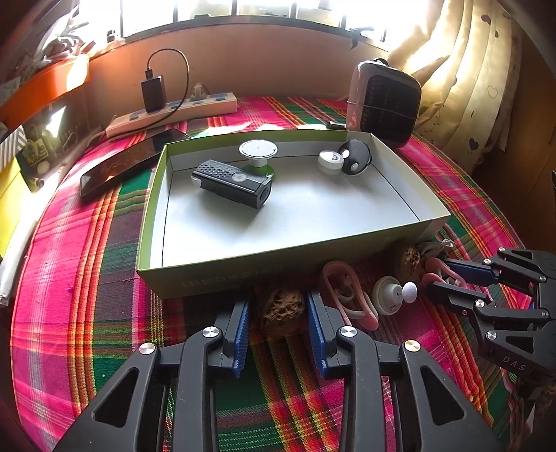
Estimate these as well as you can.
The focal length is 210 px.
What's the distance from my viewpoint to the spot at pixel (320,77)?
17.2in.
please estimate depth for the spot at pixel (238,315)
3.5in.
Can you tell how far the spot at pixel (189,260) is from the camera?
5.4in.
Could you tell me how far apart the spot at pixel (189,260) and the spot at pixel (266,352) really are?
3.1in.
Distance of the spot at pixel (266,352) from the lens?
4.3in.
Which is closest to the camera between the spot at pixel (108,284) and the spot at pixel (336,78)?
The spot at pixel (108,284).
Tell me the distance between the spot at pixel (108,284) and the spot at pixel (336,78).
24.6in.
